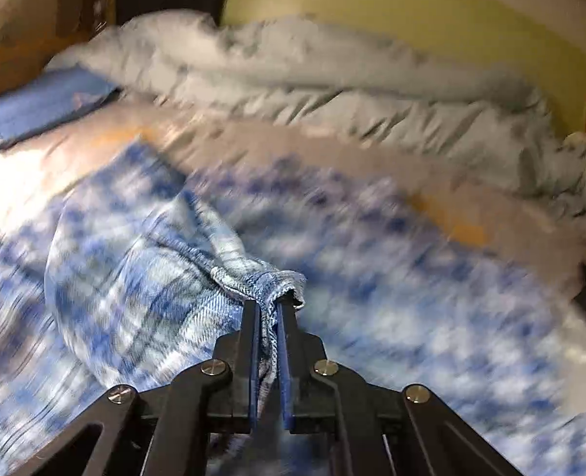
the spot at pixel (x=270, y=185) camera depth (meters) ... 0.37
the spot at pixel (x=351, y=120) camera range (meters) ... 0.59
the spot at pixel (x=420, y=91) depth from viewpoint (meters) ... 0.57
